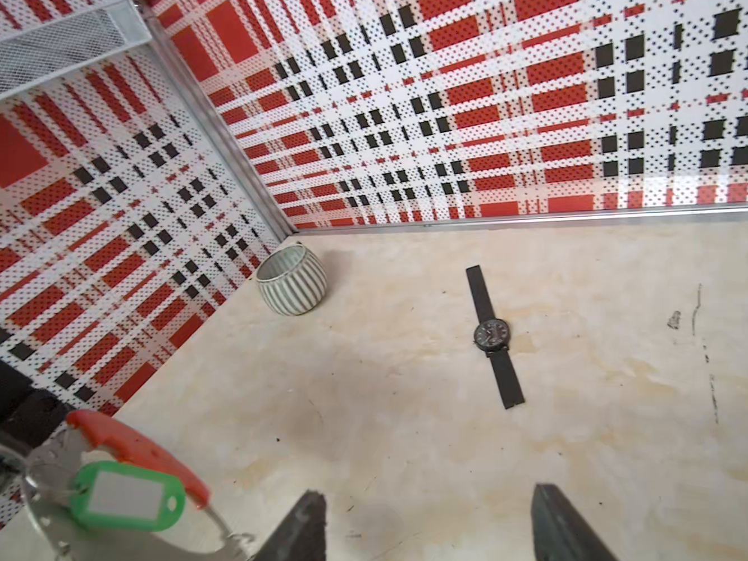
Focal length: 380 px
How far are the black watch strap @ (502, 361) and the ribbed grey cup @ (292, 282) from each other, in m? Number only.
0.332
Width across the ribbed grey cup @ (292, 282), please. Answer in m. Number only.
0.097
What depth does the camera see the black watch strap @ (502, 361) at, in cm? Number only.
39.9
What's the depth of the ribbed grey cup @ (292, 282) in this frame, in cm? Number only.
55.9
